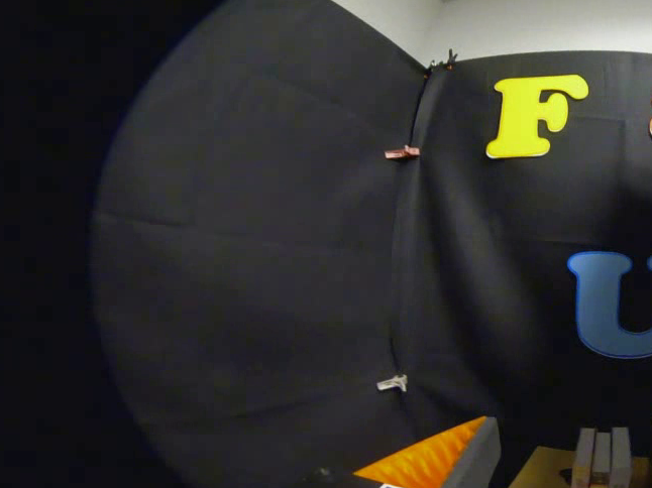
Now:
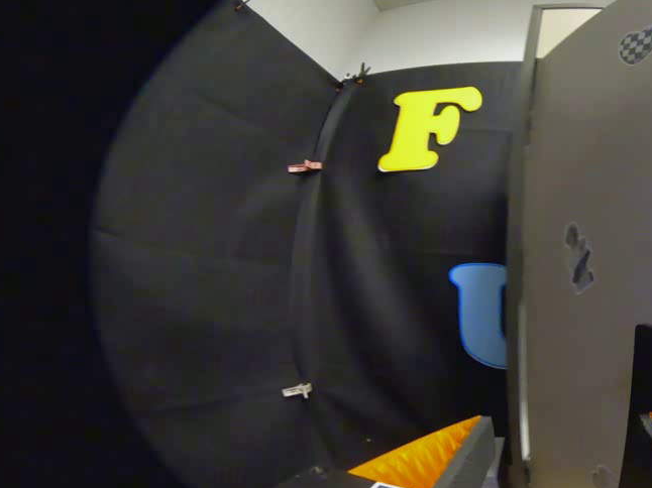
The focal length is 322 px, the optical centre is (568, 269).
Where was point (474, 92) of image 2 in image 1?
[579, 80]
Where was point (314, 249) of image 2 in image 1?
[415, 237]
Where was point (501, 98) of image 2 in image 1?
[606, 86]
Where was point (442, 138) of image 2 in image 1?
[553, 125]
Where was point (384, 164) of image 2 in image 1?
[492, 151]
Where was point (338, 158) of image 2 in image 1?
[437, 144]
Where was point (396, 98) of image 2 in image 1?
[495, 84]
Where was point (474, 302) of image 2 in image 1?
[592, 292]
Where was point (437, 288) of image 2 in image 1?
[555, 277]
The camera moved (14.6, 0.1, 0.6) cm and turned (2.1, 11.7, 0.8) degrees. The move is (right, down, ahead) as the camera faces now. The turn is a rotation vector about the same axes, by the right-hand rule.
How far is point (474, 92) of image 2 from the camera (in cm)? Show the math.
In image 1: (579, 80)
Lens distortion: too large to triangulate
Estimated depth ≈ 85.9 cm
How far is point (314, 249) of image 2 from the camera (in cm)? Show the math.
In image 1: (415, 237)
Lens distortion: too large to triangulate
Estimated depth ≈ 71.1 cm
